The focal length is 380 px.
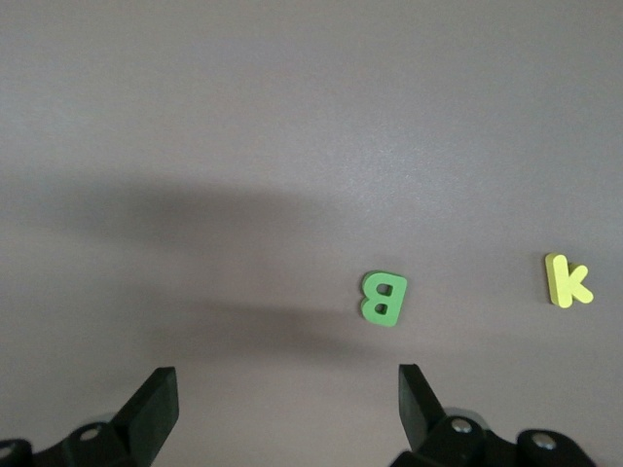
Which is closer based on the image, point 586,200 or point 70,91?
point 70,91

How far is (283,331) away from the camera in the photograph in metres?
0.23

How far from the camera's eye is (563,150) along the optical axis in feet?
0.73

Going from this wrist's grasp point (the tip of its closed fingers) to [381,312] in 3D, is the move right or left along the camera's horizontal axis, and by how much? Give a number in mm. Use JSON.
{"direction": "right", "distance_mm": 51}

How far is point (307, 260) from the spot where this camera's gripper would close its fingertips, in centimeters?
7.5

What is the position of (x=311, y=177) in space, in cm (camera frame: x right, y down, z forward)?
(-0.1, -3.3, 21.8)

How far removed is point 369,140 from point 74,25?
6.82 inches

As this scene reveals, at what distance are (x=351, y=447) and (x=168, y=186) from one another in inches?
7.72

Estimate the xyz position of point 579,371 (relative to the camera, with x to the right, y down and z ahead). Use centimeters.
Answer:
(17.1, 8.8, 24.0)

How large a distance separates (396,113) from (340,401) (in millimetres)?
178

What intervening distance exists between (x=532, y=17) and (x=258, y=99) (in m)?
0.17

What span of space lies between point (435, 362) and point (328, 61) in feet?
0.63

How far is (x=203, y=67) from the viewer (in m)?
0.21

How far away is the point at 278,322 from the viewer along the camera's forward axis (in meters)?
0.23

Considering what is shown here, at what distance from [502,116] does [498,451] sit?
0.19 meters

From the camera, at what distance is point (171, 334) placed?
0.22 meters

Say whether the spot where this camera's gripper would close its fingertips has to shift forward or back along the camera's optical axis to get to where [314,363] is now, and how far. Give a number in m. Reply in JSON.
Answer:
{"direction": "forward", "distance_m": 0.066}

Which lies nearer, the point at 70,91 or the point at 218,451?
the point at 70,91

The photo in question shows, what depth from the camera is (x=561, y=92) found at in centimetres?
22.0

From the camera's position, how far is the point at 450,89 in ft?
0.71

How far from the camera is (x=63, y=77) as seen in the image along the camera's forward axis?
8.08 inches

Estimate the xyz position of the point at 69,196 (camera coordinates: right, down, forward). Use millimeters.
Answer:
(-138, -22, 212)

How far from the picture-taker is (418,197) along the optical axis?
8.77 inches

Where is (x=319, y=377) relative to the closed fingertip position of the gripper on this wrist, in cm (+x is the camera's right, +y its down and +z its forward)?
(1.5, 2.8, 6.8)
